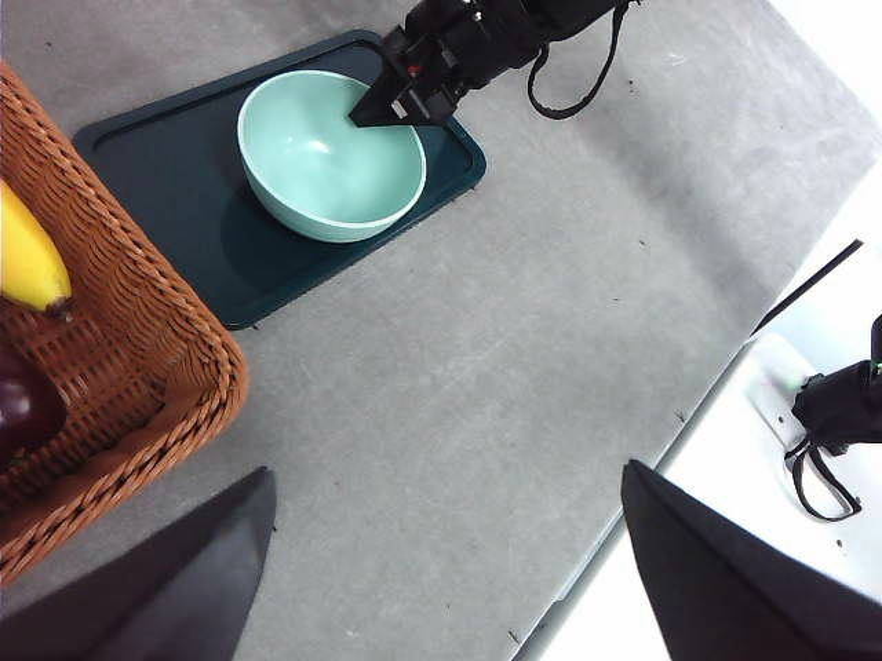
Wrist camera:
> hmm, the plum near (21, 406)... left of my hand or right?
left
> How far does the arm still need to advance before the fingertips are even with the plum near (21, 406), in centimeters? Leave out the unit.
14.9
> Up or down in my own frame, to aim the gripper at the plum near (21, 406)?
down
